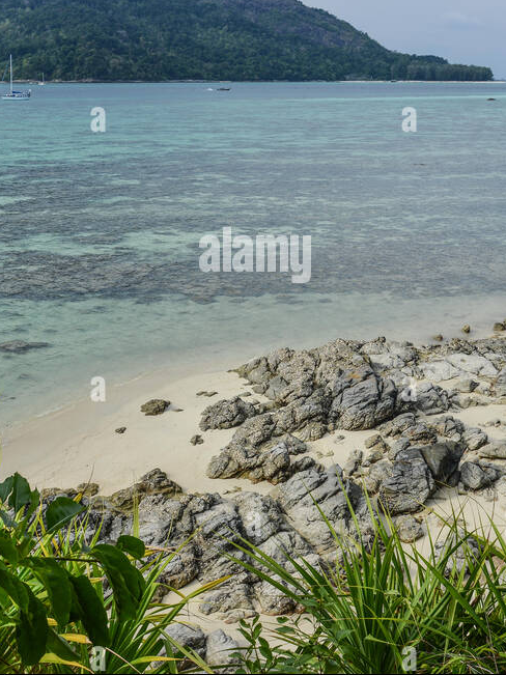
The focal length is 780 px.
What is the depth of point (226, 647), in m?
5.133
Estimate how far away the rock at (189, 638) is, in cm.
534.0
